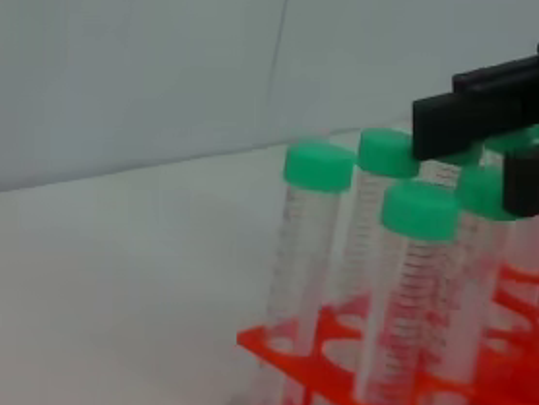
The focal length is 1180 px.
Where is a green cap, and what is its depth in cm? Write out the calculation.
Pixel: (315, 165)
Opposite edges: (285, 161), (352, 171)
Size in pixels = √((352 − 285)² + (171 − 161)²) = 68 px
Physical size ≈ 2.0 cm
Distance from the camera = focal length × physical size ÷ size in pixels = 1180 × 2.0 ÷ 68 = 34.7 cm
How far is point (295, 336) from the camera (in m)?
0.355
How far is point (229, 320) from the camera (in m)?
0.502
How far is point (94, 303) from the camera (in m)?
0.494
